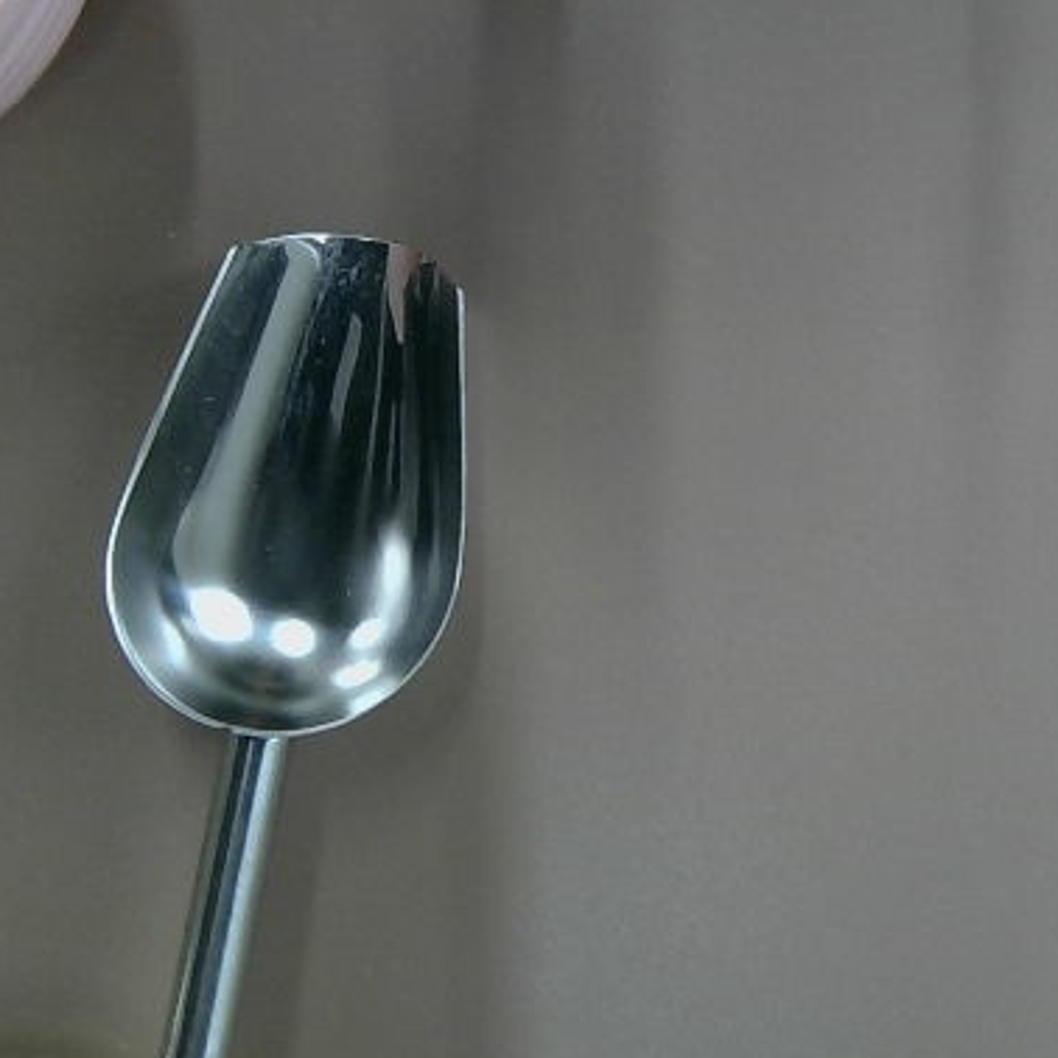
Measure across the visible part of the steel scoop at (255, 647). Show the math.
True size ≈ 8.2 cm
Endpoints: (107, 587), (385, 700)
Size in pixels = √((385 − 107)² + (700 − 587)²) = 300 px
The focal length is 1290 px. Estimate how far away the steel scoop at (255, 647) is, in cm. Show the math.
Depth = focal length × true size / size in pixels = 1290 × 8.2 / 300 = 35.3 cm
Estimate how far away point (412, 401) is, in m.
0.39
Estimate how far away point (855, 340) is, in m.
0.40
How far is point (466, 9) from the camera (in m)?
0.39
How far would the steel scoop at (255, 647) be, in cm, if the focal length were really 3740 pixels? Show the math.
Depth = focal length × true size / size in pixels = 3740 × 8.2 / 300 = 102.2 cm
